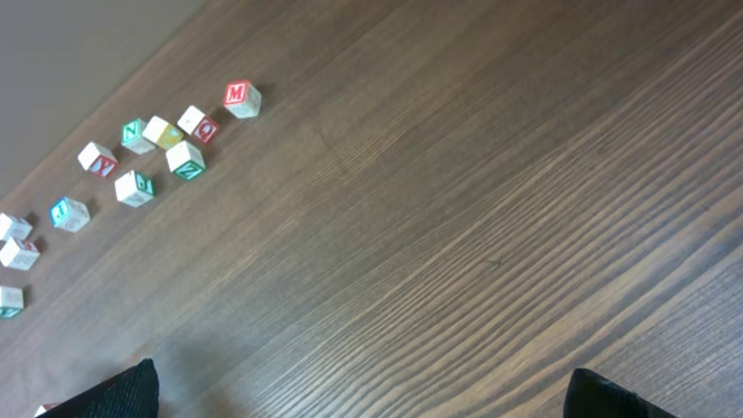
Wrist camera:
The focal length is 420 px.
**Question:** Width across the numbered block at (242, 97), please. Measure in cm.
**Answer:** 4.1 cm

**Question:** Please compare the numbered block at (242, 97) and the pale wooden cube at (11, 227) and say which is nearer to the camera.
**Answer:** The nearer one is the numbered block.

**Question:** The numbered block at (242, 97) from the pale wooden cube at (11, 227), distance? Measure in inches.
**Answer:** Estimated: 14.8 in.

